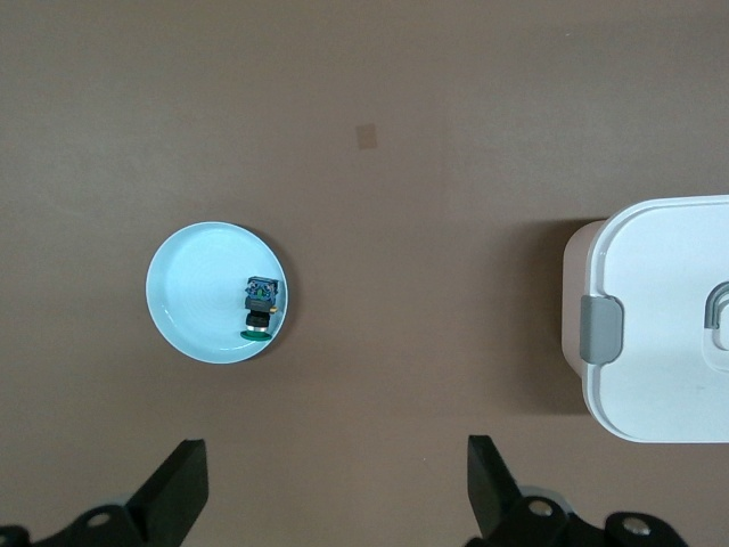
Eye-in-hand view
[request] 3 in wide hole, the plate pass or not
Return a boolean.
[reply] False
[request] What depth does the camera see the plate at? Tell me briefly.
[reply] 22.6 in or so.
